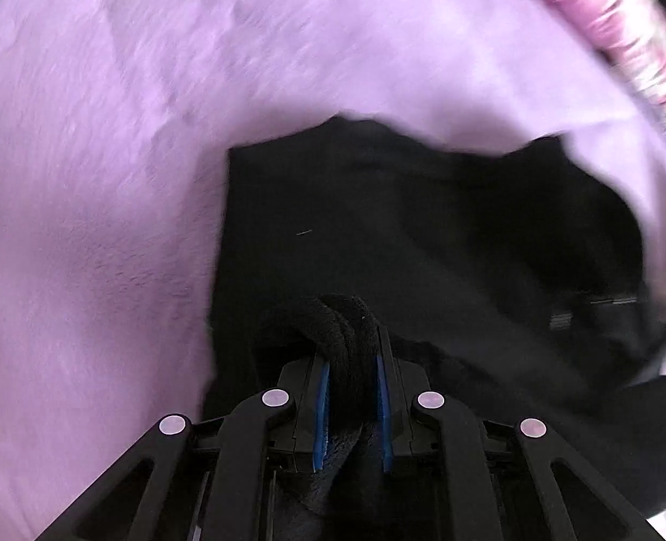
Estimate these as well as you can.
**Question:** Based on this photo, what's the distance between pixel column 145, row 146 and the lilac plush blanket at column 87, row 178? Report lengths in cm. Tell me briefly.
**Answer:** Best guess: 4.7 centimeters.

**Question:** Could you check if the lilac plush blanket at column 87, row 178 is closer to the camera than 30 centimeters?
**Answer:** yes

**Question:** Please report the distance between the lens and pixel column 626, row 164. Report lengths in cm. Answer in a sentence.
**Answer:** I'd estimate 32.8 centimeters.

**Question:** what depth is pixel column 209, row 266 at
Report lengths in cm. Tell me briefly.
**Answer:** Roughly 19.1 centimeters.

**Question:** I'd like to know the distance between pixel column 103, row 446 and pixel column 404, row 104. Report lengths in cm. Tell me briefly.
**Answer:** Just about 33.2 centimeters.

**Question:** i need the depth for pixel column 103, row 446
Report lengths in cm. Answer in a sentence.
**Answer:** I'd say 15.7 centimeters.

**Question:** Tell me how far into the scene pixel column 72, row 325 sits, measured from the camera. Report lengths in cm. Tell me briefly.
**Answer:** Looks like 16.2 centimeters.

